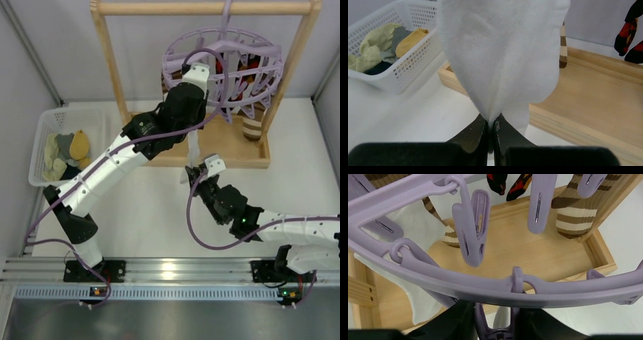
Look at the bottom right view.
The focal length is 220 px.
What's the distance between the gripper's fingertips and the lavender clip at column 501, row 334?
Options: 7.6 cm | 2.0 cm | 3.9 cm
3.9 cm
